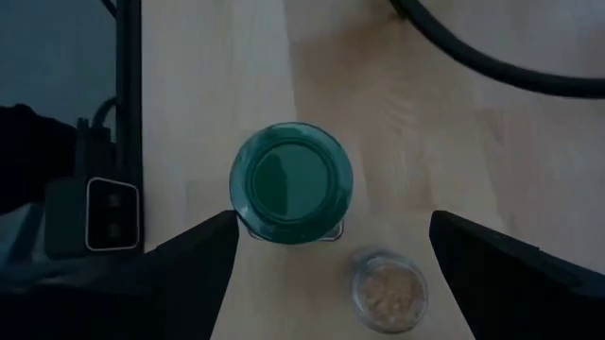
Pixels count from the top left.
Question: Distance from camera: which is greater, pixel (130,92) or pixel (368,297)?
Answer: Pixel (130,92)

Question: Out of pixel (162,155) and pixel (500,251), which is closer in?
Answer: Pixel (500,251)

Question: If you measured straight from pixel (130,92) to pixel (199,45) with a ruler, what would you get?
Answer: 2.6 in

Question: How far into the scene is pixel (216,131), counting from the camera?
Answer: 9.2 in

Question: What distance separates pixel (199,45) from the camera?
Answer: 9.8 in

